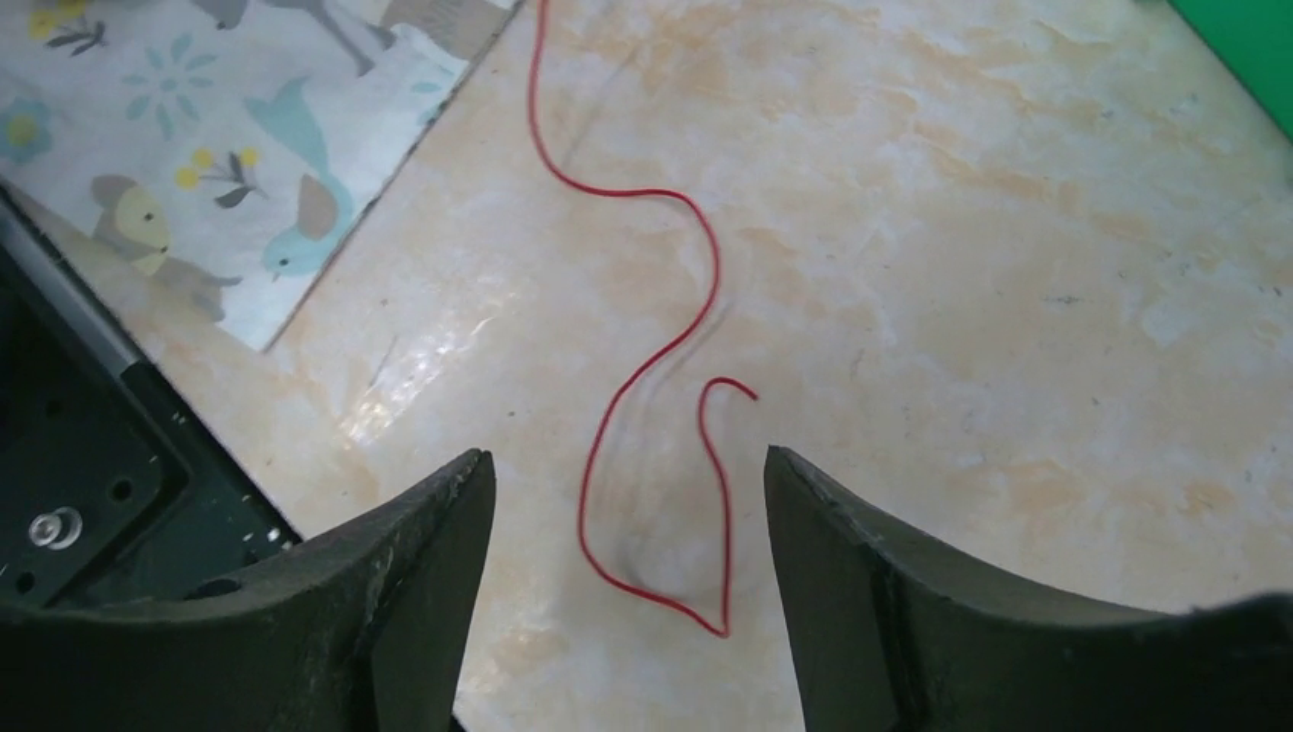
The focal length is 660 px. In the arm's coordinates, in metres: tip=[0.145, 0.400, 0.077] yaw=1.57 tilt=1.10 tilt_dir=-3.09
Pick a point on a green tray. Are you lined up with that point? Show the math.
Green tray: pixel (1258, 44)
Where the gripper would land if lowered vertically: (650, 481)
Offset right in the picture ≈ 0.197 m
Offset up in the picture ≈ 0.137 m
Picture right, in the arm's axes = (cos(yaw), sin(yaw)) = (cos(1.57), sin(1.57)) = (0.001, 1.000)
Picture up, in the arm's axes = (-sin(yaw), cos(yaw)) = (-1.000, 0.001)
Move = offset right × picture right + offset up × picture up = 0.197 × (0.001, 1.000) + 0.137 × (-1.000, 0.001) = (-0.137, 0.197) m
New position = tip + move = (0.145, 0.400) + (-0.137, 0.197) = (0.008, 0.597) m
Distance to move = √((-0.137)² + 0.197²) = 0.240 m
Lined up (within 0.02 m)? 0.240 ≥ 0.02, so no
